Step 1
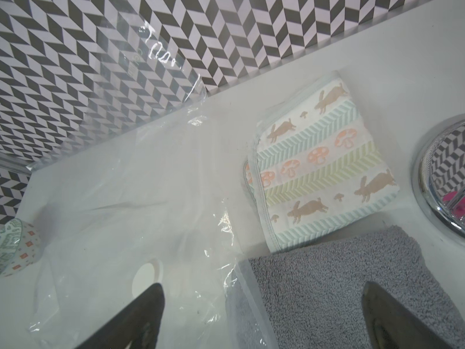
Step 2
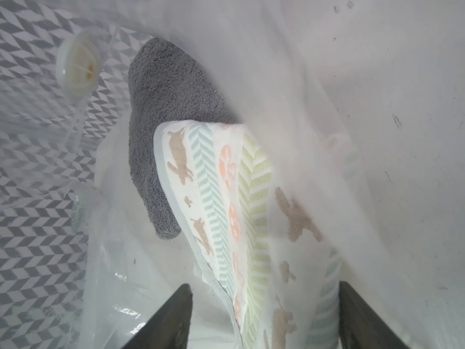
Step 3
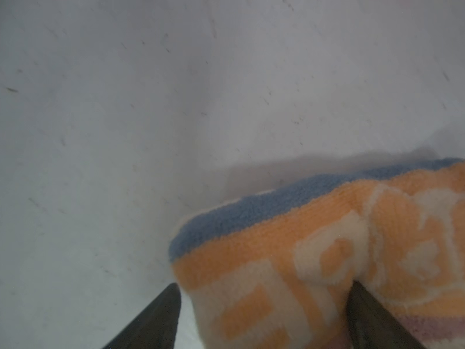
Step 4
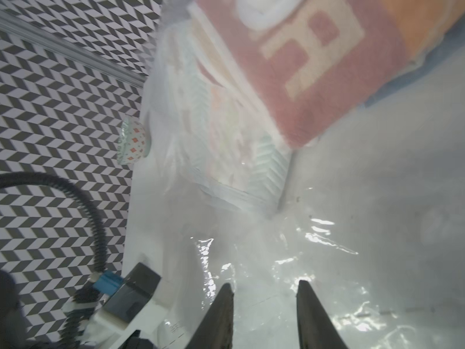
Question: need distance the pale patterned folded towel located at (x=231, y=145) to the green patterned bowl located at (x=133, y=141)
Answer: 361mm

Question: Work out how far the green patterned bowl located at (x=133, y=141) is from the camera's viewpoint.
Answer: 468mm

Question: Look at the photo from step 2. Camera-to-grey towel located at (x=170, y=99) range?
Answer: 211mm

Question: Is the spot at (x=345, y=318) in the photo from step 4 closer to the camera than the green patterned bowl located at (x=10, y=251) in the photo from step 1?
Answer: yes

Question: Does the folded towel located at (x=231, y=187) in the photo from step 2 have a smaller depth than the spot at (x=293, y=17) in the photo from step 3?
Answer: no

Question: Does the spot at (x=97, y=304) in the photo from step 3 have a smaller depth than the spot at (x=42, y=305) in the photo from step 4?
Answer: yes

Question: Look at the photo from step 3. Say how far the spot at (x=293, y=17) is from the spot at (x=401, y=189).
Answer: 90mm

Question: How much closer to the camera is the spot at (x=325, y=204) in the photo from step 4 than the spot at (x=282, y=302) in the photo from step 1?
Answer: 62mm

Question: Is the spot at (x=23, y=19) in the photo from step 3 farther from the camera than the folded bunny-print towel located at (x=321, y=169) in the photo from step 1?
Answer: no

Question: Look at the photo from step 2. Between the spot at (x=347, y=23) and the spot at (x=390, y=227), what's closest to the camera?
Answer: the spot at (x=390, y=227)

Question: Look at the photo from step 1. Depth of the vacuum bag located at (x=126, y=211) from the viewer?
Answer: 402mm

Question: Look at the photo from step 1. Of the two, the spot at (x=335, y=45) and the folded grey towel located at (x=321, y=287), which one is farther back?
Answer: the spot at (x=335, y=45)

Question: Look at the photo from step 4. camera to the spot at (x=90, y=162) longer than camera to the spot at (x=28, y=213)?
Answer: yes

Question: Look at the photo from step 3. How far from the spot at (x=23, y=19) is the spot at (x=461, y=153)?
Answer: 230mm

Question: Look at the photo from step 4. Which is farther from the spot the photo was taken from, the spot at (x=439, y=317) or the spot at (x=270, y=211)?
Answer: the spot at (x=270, y=211)

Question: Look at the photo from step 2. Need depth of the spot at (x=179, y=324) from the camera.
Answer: 80mm

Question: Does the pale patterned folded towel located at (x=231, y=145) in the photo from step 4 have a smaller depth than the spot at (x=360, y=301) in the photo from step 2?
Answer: no

